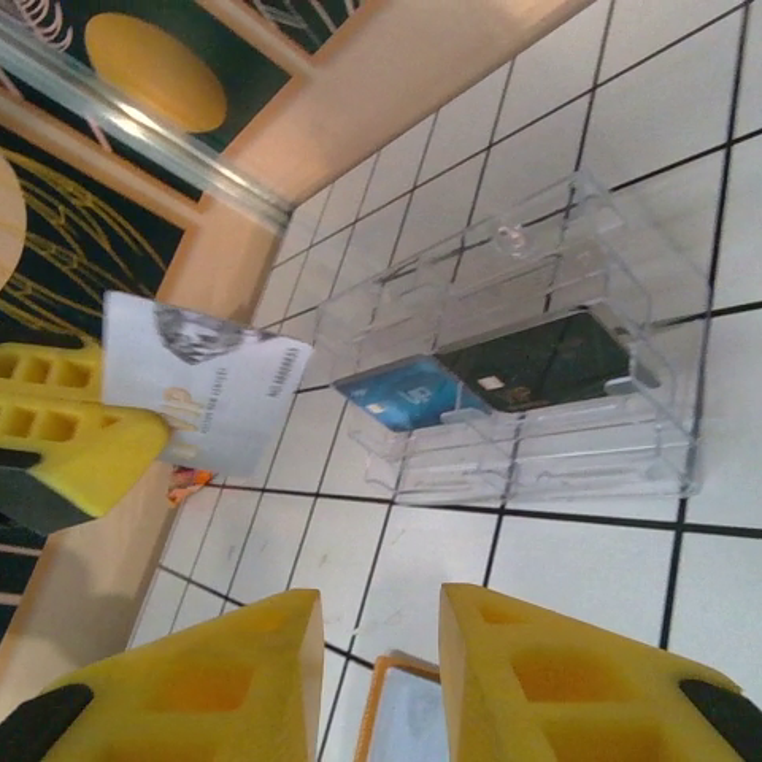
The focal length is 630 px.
Operator: Sorting the image centre and the dark card near (540, 362) by x ascending, which comes first, the object or the centre?
Robot: the centre
Operator: To move the view from the dark card near (540, 362) over to the pale card near (199, 389), should the frame pan right or left?
Robot: left
Operator: To stop the pale card near (199, 389) from being pushed sideways into the blue card near (397, 394), which side of the pale card near (199, 389) should a stopper go on, left or right, as the camera sees it?
Robot: right
Operator: Would the dark card near (540, 362) need a longer hook than the pale card near (199, 389) to pull it in to the camera?
Robot: yes
Operator: Imagine walking toward the camera from a point far beyond both objects along its line of sight. Which would you reach first, the pale card near (199, 389) or the dark card near (540, 362)?
Robot: the dark card
